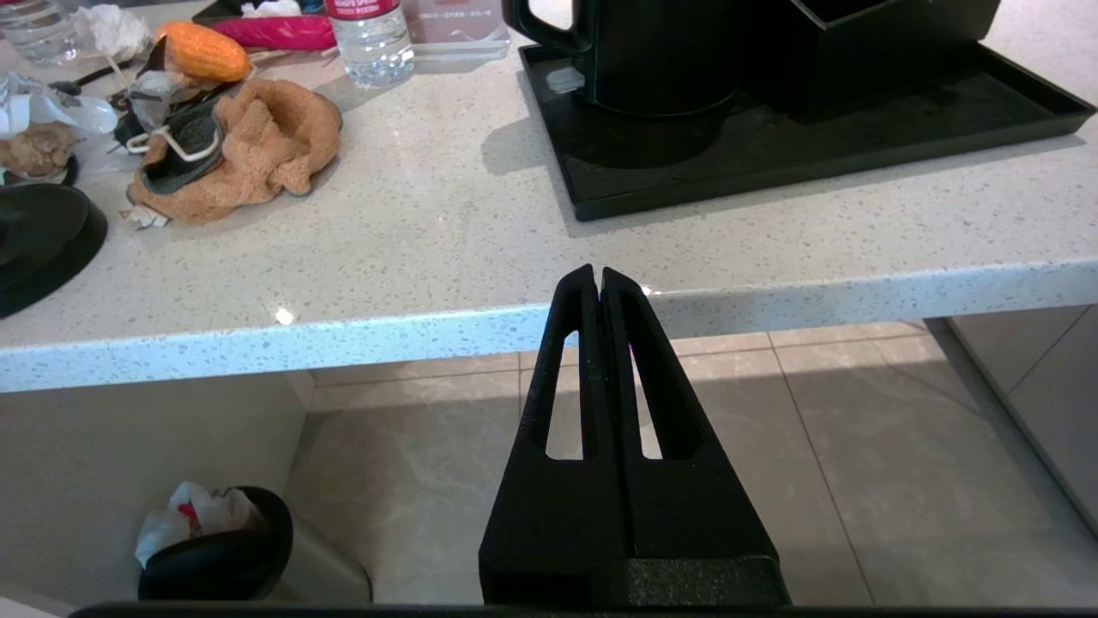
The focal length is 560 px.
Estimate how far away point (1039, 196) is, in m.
0.337
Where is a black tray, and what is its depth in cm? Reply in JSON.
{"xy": [638, 164], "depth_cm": 39.0}
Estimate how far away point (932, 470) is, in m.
1.084
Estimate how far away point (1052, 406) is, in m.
1.011
